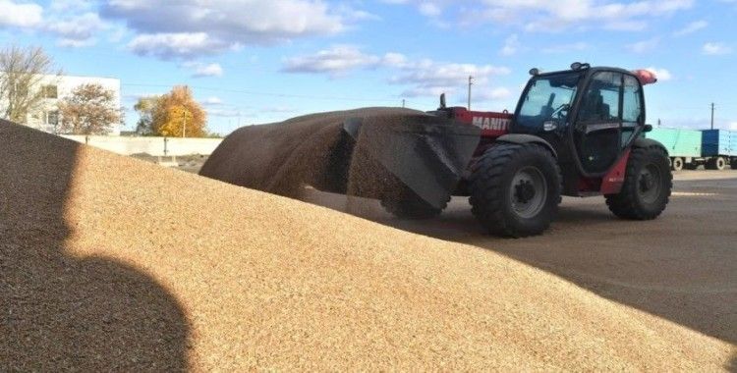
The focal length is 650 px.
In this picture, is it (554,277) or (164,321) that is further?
(554,277)

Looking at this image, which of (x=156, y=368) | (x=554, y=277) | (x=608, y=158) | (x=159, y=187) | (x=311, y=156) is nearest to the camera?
(x=156, y=368)

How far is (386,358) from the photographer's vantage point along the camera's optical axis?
282 cm

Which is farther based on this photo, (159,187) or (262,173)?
(262,173)

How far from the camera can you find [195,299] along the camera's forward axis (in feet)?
9.46

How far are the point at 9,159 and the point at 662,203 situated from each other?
26.8ft

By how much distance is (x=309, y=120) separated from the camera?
307 inches

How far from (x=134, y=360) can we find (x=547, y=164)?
561 cm

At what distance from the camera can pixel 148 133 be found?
207 ft

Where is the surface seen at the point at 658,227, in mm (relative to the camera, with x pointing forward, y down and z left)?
(8250, 516, -3676)

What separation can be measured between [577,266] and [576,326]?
2.26 meters

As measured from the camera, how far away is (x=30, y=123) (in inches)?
1730

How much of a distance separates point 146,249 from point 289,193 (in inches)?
139

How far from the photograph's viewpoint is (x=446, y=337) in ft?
10.2

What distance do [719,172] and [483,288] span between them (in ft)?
99.1

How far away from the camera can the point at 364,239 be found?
414 centimetres

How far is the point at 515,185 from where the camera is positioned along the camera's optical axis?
7.06 meters

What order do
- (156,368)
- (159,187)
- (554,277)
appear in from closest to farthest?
(156,368)
(159,187)
(554,277)

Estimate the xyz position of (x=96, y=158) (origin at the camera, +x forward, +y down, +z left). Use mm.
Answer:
(4227, -182, 1762)

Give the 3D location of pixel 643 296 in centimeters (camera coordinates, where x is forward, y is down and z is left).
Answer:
(489, 83, -206)

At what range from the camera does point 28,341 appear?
2396 millimetres

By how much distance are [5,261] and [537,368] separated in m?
2.40

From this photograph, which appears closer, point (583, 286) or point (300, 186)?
point (583, 286)
